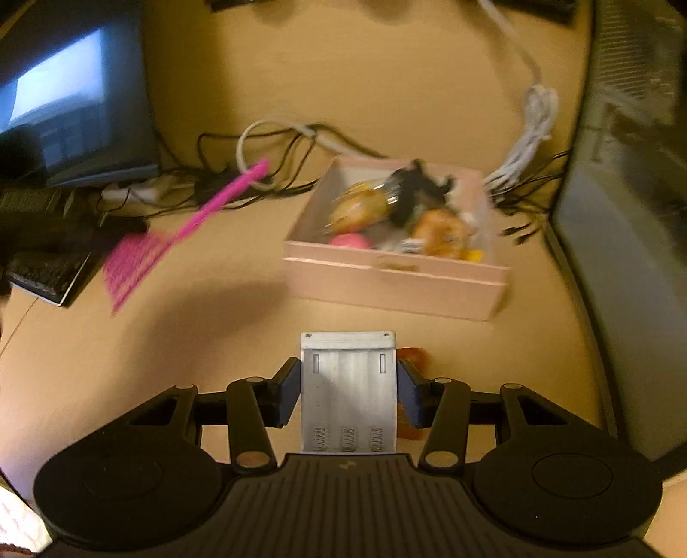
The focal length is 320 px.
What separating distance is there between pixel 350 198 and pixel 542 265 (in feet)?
0.824

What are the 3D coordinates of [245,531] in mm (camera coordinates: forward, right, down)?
(38, -15, 36)

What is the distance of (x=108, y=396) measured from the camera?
24.4 centimetres

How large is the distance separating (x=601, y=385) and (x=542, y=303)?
0.390 ft

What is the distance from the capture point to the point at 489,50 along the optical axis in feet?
0.931

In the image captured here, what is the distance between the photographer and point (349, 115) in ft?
1.287

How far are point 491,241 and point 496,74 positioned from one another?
9.42 inches

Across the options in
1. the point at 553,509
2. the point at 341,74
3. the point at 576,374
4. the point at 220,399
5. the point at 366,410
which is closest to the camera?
the point at 553,509

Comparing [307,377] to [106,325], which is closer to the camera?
[307,377]

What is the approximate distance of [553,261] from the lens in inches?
13.81

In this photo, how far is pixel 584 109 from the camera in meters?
0.241

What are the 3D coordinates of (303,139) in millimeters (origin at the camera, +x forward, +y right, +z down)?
(428, -58, -231)

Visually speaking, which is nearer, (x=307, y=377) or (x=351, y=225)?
(x=307, y=377)

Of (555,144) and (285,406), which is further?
(555,144)

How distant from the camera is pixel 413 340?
0.286 m

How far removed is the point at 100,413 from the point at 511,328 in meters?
0.417

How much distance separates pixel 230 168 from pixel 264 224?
14.8 cm

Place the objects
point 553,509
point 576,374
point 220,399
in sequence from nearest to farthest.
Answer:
1. point 553,509
2. point 220,399
3. point 576,374

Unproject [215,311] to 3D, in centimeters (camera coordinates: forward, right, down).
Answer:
(31.6, -13.3, 1.5)

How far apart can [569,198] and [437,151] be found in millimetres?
195

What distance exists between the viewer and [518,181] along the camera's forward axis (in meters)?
0.385

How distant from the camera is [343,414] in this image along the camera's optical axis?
12.1 centimetres

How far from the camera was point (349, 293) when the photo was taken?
0.982 ft
